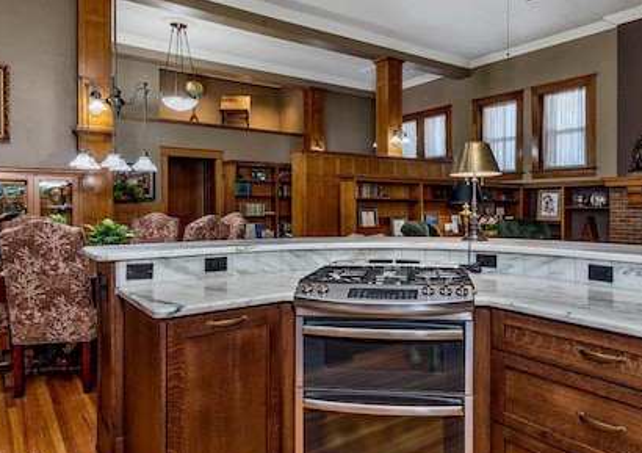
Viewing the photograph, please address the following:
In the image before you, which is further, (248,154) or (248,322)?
(248,154)

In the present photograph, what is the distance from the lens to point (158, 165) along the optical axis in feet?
27.3

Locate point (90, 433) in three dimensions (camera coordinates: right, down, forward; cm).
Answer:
(-119, 108, 279)

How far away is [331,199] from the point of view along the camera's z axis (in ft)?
22.9

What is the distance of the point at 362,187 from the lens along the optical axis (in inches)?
287

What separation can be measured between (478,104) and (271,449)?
775cm

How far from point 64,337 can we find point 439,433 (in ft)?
8.22

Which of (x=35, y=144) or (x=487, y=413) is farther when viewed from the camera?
(x=35, y=144)

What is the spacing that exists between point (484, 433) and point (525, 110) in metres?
6.98

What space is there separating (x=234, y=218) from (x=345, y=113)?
5.92m

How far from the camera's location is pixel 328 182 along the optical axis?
6938mm

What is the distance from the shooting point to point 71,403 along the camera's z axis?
3.22m

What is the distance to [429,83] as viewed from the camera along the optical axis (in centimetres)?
967

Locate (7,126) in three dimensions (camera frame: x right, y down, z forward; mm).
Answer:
(-2948, -953, 5152)

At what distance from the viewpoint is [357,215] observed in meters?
7.32

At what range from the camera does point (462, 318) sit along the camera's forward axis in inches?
72.6

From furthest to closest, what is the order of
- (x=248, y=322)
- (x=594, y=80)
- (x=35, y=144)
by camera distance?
(x=594, y=80) > (x=35, y=144) > (x=248, y=322)

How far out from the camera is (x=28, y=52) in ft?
17.2

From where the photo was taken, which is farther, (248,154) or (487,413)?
(248,154)

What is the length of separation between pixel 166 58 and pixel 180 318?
7356mm

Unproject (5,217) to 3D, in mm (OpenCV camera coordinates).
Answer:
(-2771, -84, 4821)

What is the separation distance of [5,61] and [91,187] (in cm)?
136

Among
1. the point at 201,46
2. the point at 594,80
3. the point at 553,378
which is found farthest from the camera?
the point at 201,46
